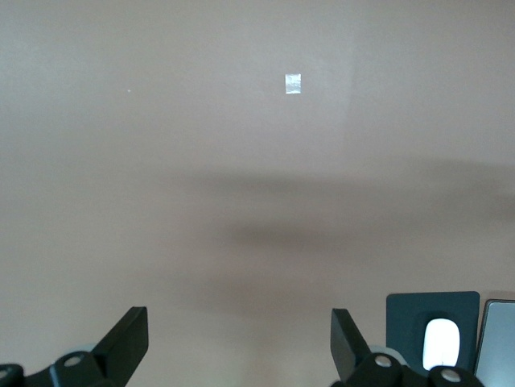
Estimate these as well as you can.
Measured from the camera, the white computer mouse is 569 millimeters away.
